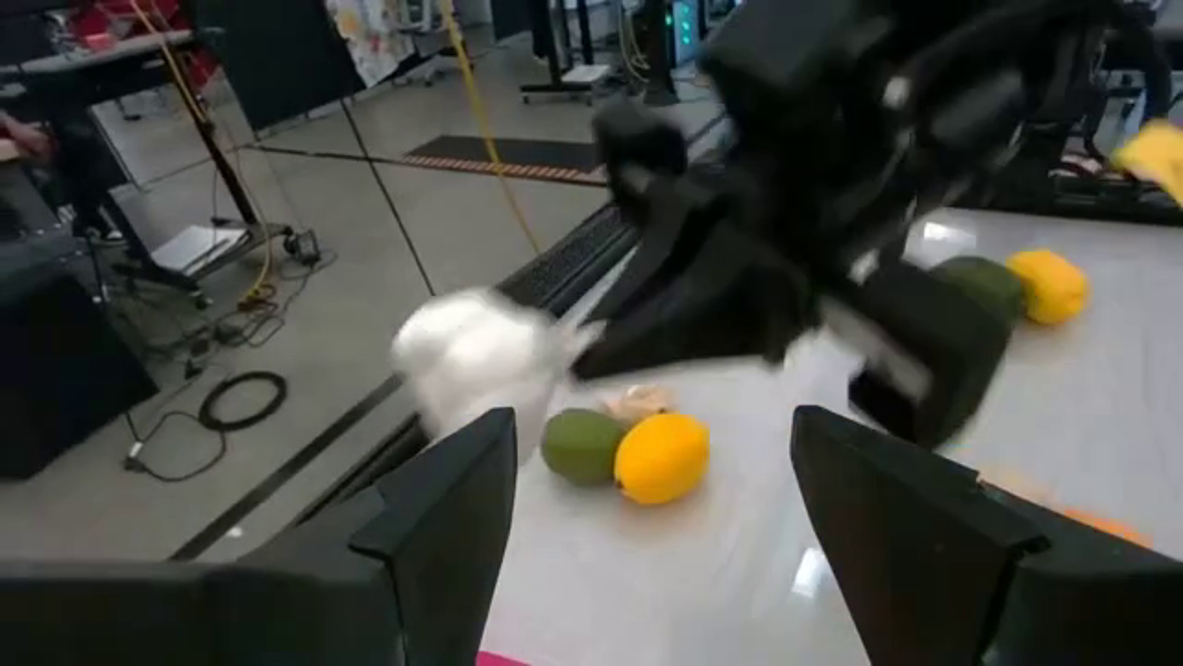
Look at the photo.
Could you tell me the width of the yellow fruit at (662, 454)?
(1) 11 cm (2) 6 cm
(2)
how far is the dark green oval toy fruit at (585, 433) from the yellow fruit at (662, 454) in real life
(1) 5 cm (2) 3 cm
(1)
